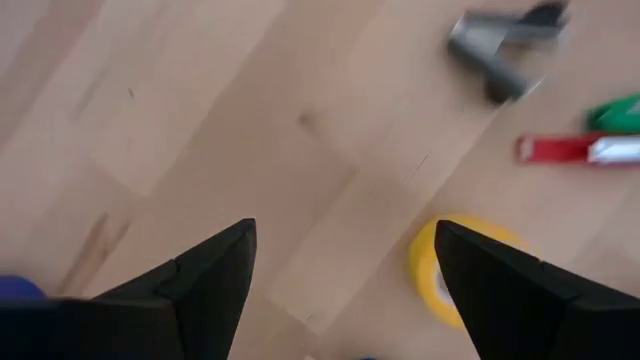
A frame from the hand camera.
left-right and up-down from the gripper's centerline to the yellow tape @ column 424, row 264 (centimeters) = 5.4 right / 6.2 down
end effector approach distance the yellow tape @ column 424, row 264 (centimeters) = 7.2
